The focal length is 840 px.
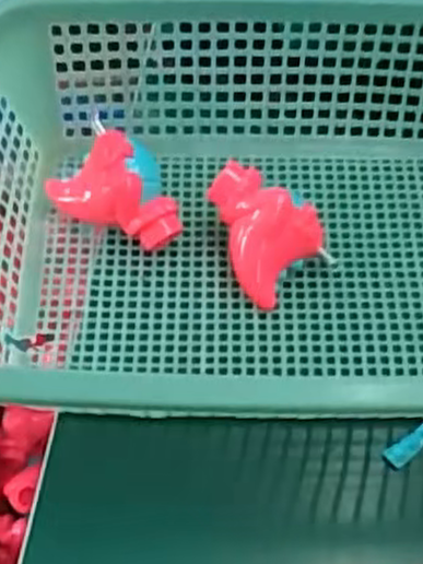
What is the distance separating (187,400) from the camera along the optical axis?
0.350 meters

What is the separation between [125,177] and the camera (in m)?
0.476

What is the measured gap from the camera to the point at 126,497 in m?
0.430

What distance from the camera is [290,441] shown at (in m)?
0.433

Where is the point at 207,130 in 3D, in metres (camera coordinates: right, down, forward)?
(-0.003, -0.093, 0.544)

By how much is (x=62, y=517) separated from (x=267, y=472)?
4.29 inches

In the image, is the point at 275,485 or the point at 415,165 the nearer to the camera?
the point at 275,485

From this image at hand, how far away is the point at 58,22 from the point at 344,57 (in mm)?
168

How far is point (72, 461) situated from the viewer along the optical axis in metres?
0.428

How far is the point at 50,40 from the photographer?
1.652 ft

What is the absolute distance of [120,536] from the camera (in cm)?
42.4

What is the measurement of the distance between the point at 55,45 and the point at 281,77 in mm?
135

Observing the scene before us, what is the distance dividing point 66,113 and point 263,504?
269 mm

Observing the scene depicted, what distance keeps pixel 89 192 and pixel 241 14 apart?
0.438 ft

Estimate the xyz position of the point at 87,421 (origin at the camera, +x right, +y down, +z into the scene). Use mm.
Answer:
(-64, 73, 433)

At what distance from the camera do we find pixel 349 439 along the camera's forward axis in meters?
0.433

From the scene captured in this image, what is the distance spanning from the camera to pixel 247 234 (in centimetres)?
47.3

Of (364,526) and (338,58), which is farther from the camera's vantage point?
(338,58)

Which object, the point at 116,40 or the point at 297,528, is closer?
the point at 297,528

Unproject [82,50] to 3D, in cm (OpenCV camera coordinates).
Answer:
(-7.5, -13.2, 50.8)
